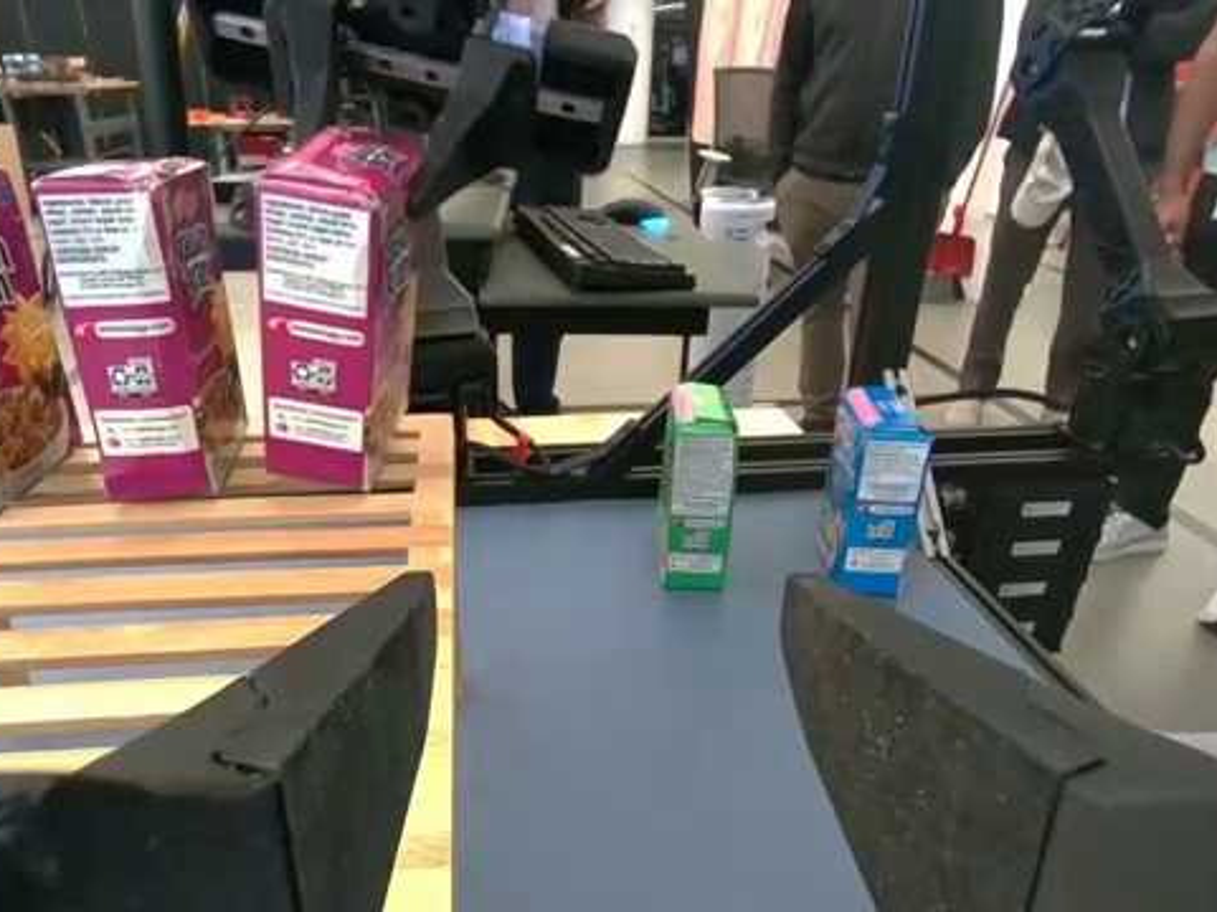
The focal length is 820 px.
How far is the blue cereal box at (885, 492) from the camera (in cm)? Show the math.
True size ≈ 6.0 cm
Edges: (828, 484), (918, 498)
Apparent size = √((918 − 828)² + (498 − 484)²) = 91 px
Depth = focal length × true size / apparent size = 820 × 6.0 / 91 = 54.1 cm
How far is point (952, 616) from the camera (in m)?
0.532
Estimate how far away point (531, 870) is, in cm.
36.6
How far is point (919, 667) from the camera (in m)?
0.077
